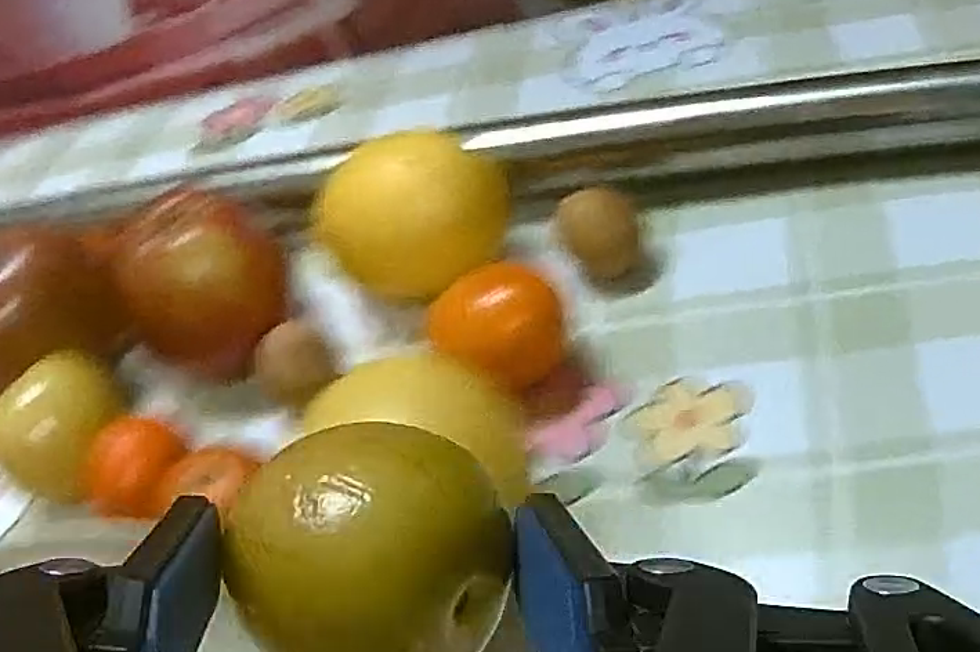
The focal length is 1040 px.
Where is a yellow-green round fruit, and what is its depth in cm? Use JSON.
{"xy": [372, 544], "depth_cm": 12.6}
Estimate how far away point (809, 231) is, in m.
0.287
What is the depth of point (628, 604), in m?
0.100
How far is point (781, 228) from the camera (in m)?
0.293
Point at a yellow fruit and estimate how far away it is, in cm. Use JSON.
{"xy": [411, 207], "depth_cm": 30.2}
